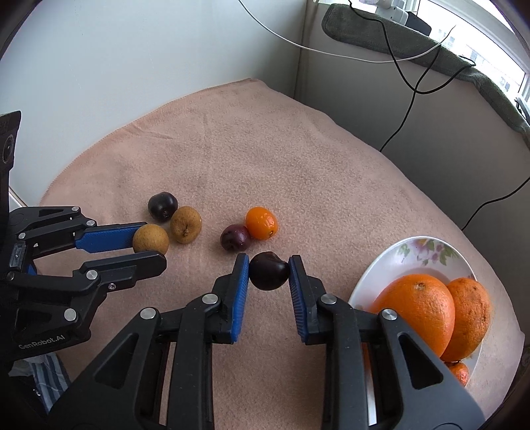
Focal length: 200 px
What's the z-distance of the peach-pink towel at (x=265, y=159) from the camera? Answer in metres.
0.220

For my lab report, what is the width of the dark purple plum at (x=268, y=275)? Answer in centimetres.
2.4

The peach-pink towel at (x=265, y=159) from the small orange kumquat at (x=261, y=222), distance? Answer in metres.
0.091

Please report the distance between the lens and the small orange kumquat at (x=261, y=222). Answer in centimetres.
15.7

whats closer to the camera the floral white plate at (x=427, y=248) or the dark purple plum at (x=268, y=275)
dark purple plum

